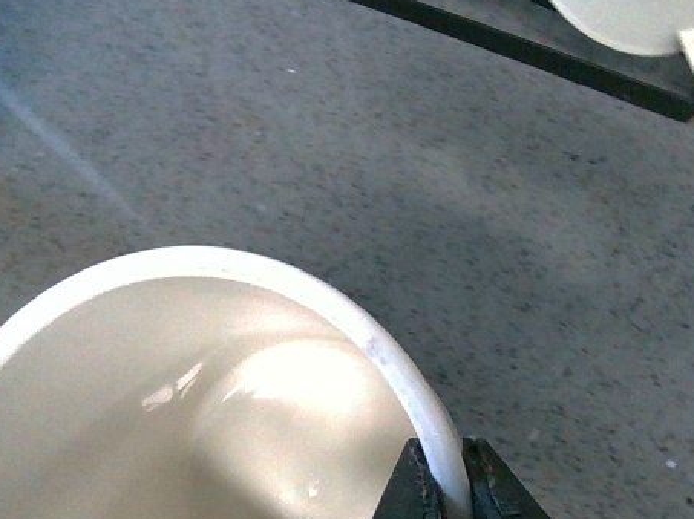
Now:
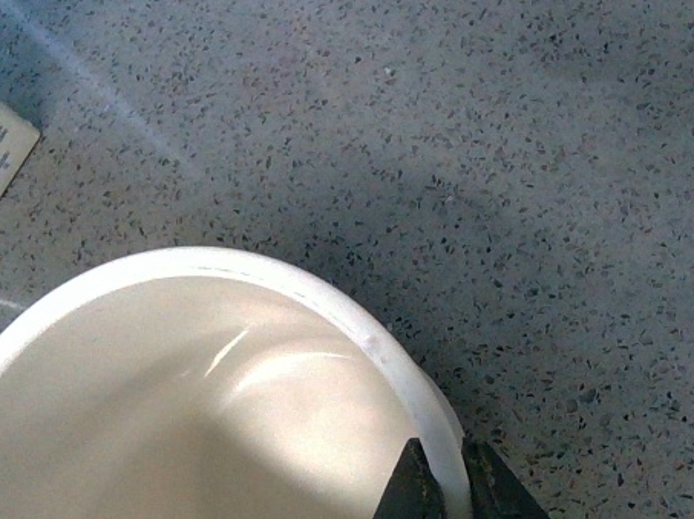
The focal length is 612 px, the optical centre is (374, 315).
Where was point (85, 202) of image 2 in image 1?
[17, 225]
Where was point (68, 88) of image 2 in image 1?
[9, 137]
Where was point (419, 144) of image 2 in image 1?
[276, 187]
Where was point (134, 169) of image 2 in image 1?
[59, 200]
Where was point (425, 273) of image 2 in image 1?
hidden
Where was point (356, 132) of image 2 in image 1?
[231, 177]
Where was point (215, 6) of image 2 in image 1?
[132, 81]
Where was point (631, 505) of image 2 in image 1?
hidden
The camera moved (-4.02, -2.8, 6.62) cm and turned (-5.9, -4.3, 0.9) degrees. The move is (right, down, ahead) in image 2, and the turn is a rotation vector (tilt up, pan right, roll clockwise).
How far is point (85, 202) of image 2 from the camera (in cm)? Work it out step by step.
In image 1: (17, 225)
Lens distortion: small
With the camera's turn undone = (17, 225) rotated by (5.9, 4.3, -0.9) degrees = (68, 170)
Parallax in y = 170 - 202 = -32 px
Pixels from centre = 170 - 315 = -145 px
Depth = (focal length * move down - pixels from centre * move ahead) / parallax = (612 * (-2.8) - (-145) * 6.62) / (-32) = (-1713.6 - (-959.9)) / (-32) = -753.7 / (-32) = 23.6 cm
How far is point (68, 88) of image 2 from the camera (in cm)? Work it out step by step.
In image 1: (9, 137)
Lens distortion: small
With the camera's turn undone = (9, 137) rotated by (5.9, 4.3, -0.9) degrees = (54, 81)
Parallax in x = 54 - 68 = -14 px
Pixels from centre = 54 - 374 = -320 px
Depth = (focal length * move right - pixels from centre * move ahead) / parallax = (612 * (-4.02) - (-320) * 6.62) / (-14) = (-2460.24 - (-2118.4)) / (-14) = -341.84 / (-14) = 24.4 cm
